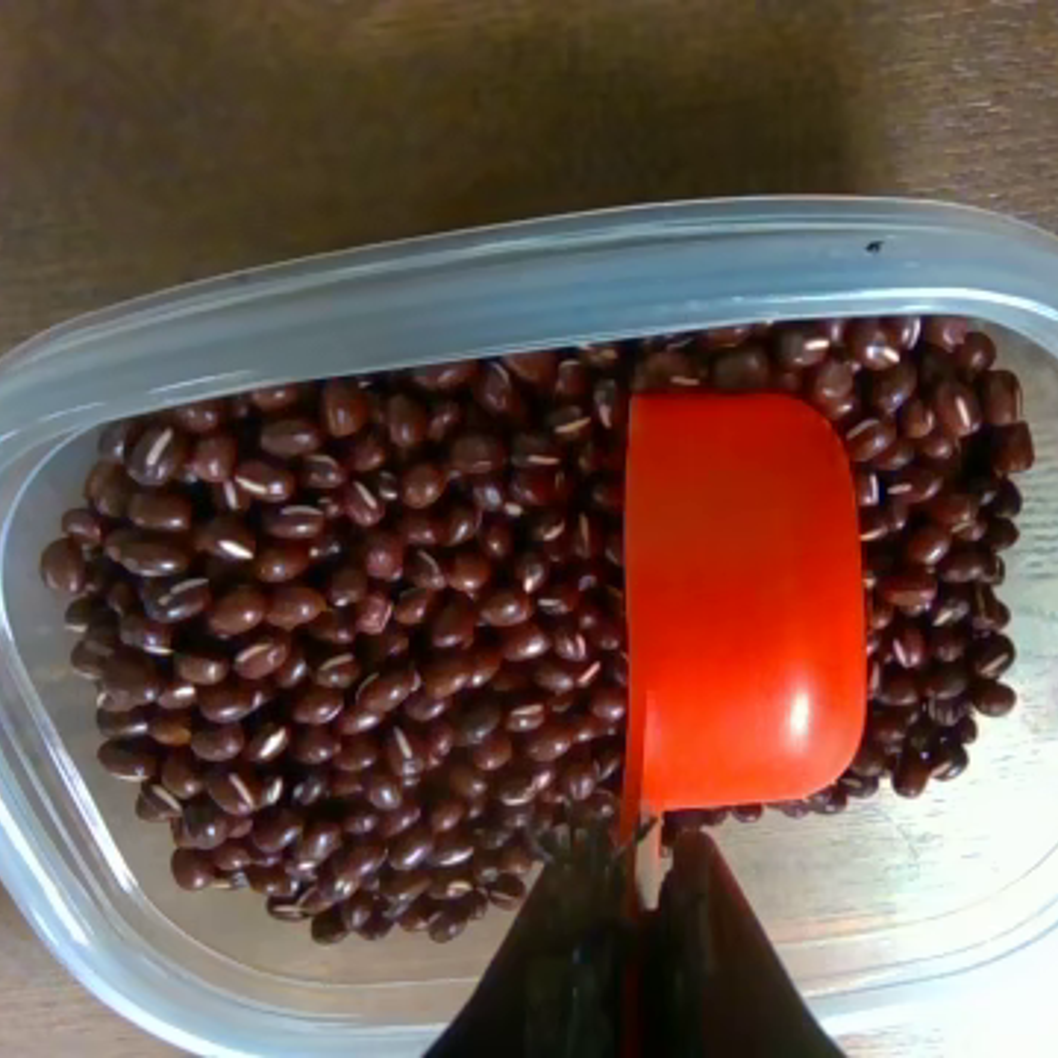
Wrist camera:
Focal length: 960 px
Looking at the picture, what's the actual width of the red scoop at (742, 601) (millimetres)? Format: JSON
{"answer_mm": 28}
camera to the red scoop at (742, 601) distance pls
(Unit: millimetres) Format: JSON
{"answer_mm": 113}
How much length does the red scoop at (742, 601) have (millimetres)? Format: JSON
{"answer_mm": 50}
